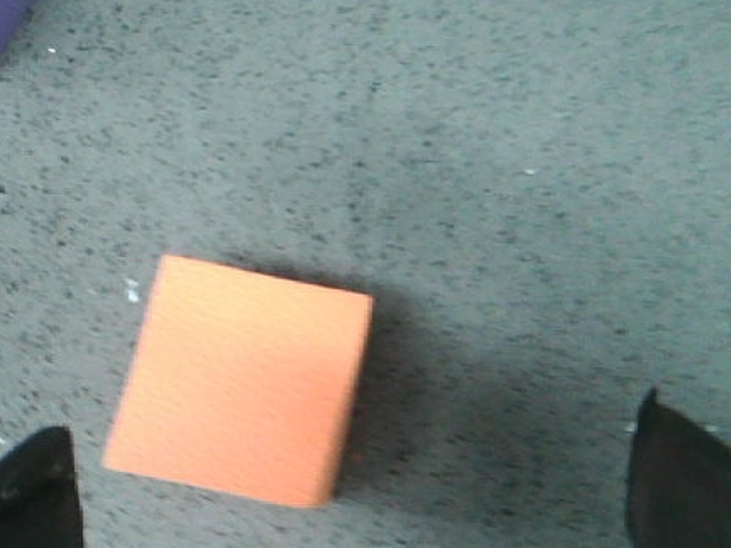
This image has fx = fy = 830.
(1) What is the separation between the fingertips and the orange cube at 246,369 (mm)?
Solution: 112 millimetres
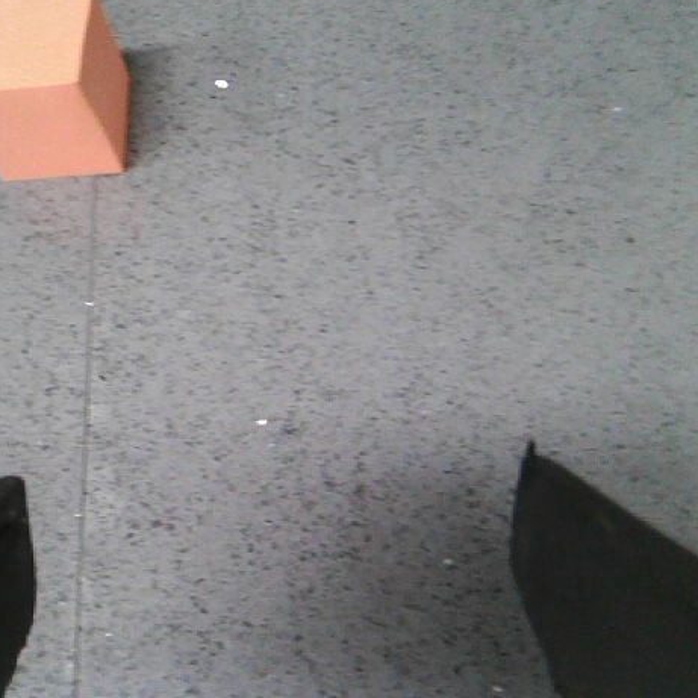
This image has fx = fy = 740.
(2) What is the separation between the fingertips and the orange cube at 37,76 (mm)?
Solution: 255 millimetres
